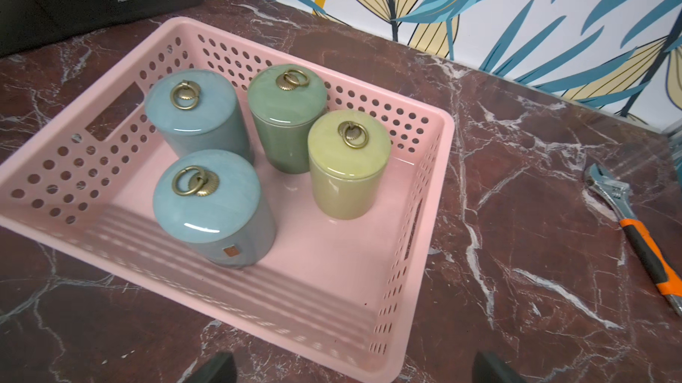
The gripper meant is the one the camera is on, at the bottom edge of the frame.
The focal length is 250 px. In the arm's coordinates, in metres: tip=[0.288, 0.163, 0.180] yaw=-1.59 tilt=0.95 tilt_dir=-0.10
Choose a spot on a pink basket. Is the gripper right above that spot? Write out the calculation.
Pink basket: at (325, 297)
Going straight down, the gripper lands at: (339, 364)
Error right in the picture ~ -0.011 m
Error up in the picture ~ 0.058 m
Picture right, in the arm's axes = (cos(yaw), sin(yaw)) = (cos(-1.59), sin(-1.59)) = (-0.019, -1.000)
Picture up, in the arm's axes = (-sin(yaw), cos(yaw)) = (1.000, -0.019)
Move = error right * picture right + error up * picture up = -0.011 * (-0.019, -1.000) + 0.058 * (1.000, -0.019) = (0.058, 0.010) m
Target = tip + move = (0.288, 0.163) + (0.058, 0.010) = (0.346, 0.173) m
Distance to move = sqrt(0.058**2 + 0.010**2) = 0.059 m
Lined up (within 0.02 m)? 0.059 >= 0.02, so no
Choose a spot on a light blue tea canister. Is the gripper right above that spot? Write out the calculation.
Light blue tea canister: at (210, 206)
Going straight down, the gripper lands at: (339, 364)
Error right in the picture ~ -0.102 m
Error up in the picture ~ 0.098 m
Picture right, in the arm's axes = (cos(yaw), sin(yaw)) = (cos(-1.59), sin(-1.59)) = (-0.019, -1.000)
Picture up, in the arm's axes = (-sin(yaw), cos(yaw)) = (1.000, -0.019)
Move = error right * picture right + error up * picture up = -0.102 * (-0.019, -1.000) + 0.098 * (1.000, -0.019) = (0.100, 0.100) m
Target = tip + move = (0.288, 0.163) + (0.100, 0.100) = (0.388, 0.263) m
Distance to move = sqrt(0.100**2 + 0.100**2) = 0.141 m
Lined up (within 0.02 m)? 0.141 >= 0.02, so no
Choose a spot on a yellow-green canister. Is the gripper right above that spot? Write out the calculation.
Yellow-green canister: at (350, 144)
Going straight down, the gripper lands at: (339, 364)
Error right in the picture ~ 0.002 m
Error up in the picture ~ 0.161 m
Picture right, in the arm's axes = (cos(yaw), sin(yaw)) = (cos(-1.59), sin(-1.59)) = (-0.019, -1.000)
Picture up, in the arm's axes = (-sin(yaw), cos(yaw)) = (1.000, -0.019)
Move = error right * picture right + error up * picture up = 0.002 * (-0.019, -1.000) + 0.161 * (1.000, -0.019) = (0.161, -0.005) m
Target = tip + move = (0.288, 0.163) + (0.161, -0.005) = (0.449, 0.158) m
Distance to move = sqrt(0.161**2 + (-0.005)**2) = 0.161 m
Lined up (within 0.02 m)? 0.161 >= 0.02, so no
